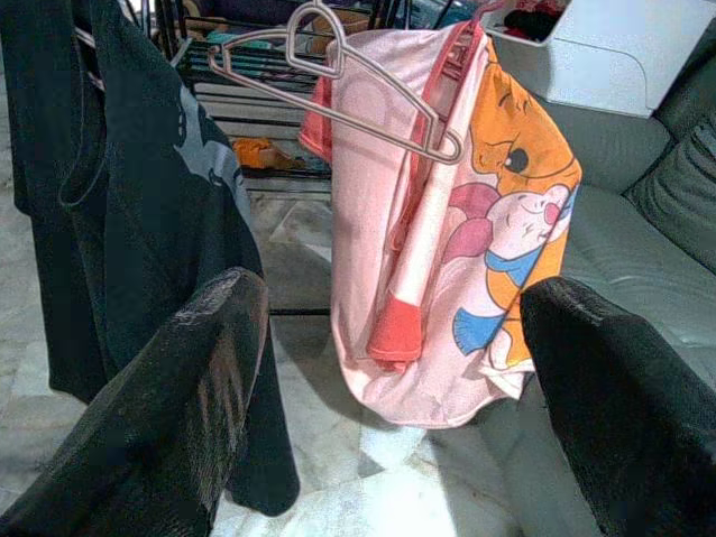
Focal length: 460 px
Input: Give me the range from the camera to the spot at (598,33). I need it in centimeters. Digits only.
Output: 101.7
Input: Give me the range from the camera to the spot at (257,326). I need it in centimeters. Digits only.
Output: 9.3
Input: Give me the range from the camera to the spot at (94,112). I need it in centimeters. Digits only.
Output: 44.7
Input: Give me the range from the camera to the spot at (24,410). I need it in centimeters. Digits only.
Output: 89.7
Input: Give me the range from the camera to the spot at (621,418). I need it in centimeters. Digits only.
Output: 6.8
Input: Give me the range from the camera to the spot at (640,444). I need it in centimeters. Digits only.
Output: 6.4
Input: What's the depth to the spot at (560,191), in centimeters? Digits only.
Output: 52.2
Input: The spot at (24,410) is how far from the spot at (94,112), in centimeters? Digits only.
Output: 74.0
